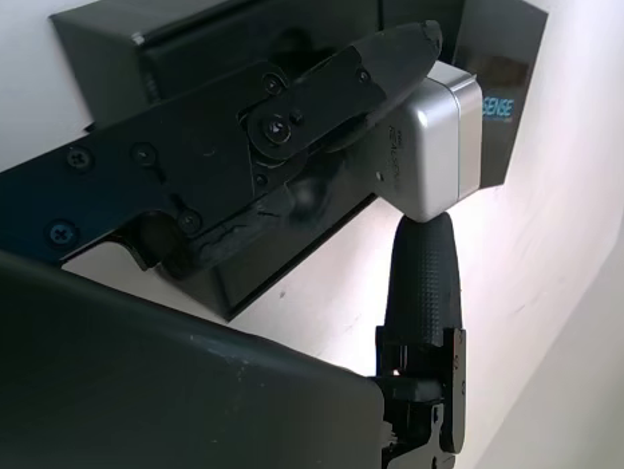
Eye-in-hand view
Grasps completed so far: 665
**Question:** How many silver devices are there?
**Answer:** One

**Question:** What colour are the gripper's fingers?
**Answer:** Black

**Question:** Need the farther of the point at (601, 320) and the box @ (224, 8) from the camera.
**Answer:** The point at (601, 320)

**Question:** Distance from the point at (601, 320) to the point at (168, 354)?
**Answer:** 1175 millimetres

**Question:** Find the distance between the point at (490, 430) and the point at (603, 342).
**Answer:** 547 millimetres

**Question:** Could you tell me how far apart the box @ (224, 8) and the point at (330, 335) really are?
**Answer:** 191 millimetres

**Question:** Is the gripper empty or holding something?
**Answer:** The gripper is holding a small silver device between its fingers.

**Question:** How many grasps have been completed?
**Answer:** 665 grasps have been completed so far.

